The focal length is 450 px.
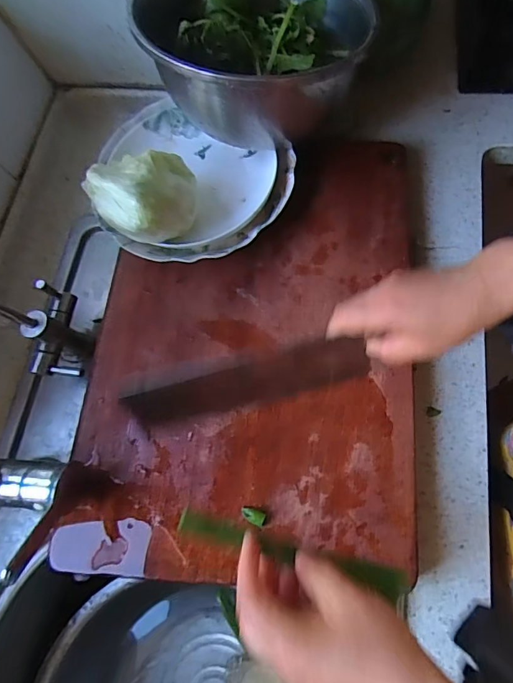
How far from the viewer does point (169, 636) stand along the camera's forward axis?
2.127ft

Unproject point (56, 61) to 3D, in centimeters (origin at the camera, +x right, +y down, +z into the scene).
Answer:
(-24.8, -36.7, 60.6)

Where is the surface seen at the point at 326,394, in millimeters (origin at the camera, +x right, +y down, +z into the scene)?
(76, 51, 452)

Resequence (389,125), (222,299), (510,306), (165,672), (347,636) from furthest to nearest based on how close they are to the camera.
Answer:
1. (165,672)
2. (389,125)
3. (222,299)
4. (510,306)
5. (347,636)

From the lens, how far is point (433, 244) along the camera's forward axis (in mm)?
515

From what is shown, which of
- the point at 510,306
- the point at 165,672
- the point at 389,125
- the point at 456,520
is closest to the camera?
the point at 510,306

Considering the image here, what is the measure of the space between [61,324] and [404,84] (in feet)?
1.773

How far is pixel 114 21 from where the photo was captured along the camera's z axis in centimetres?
53.2

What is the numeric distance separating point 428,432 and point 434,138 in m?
0.389

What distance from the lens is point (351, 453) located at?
43.3cm

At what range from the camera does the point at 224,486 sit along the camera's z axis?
452 millimetres

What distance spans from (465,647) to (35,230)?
637 mm

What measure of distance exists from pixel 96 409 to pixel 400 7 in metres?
0.594

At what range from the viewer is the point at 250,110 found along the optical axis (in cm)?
43.5

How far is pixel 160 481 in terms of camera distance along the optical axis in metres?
0.468

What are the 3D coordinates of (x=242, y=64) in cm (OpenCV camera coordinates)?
(-1.0, -30.8, 48.2)

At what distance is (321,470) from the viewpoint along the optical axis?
0.436 m

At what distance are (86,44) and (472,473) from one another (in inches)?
26.63

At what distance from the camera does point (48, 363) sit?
0.522m

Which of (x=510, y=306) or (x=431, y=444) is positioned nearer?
(x=510, y=306)

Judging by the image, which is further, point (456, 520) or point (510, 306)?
point (456, 520)

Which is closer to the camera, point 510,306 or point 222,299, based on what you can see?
point 510,306

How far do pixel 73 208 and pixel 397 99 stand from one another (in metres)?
0.474
